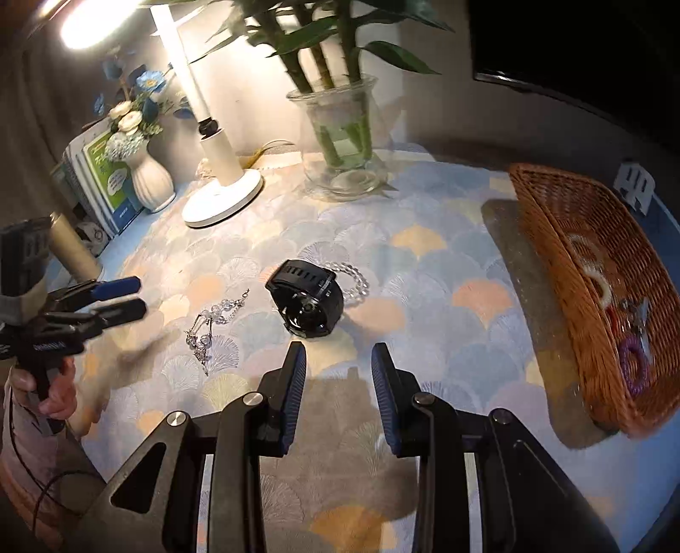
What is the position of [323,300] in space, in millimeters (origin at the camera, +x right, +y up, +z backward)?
(-11, -12, -182)

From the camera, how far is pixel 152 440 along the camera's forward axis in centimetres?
4.9

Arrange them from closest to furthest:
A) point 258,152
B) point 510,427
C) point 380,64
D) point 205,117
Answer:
point 510,427, point 380,64, point 205,117, point 258,152

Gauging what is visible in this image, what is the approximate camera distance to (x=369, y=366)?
7.61 inches

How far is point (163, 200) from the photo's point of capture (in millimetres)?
490

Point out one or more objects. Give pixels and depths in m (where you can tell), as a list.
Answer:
- clear bead bracelet [354, 277]
- black watch [308, 304]
- wicker basket [552, 238]: 0.155 m
- white flower vase [151, 179]: 0.442 m

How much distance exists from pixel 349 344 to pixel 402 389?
5.00 inches

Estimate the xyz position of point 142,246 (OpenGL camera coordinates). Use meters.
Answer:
(-0.381, 0.070, -0.398)

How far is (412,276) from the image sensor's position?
23.9 cm

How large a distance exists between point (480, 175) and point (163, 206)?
64.6 centimetres

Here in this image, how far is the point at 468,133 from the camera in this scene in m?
0.34

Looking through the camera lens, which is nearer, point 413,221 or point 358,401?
point 358,401

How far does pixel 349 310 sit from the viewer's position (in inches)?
9.05

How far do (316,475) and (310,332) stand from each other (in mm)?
115

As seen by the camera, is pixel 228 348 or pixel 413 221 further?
pixel 413 221

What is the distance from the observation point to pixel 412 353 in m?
0.19

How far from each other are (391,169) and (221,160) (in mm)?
291

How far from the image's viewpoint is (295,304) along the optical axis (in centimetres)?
22.8
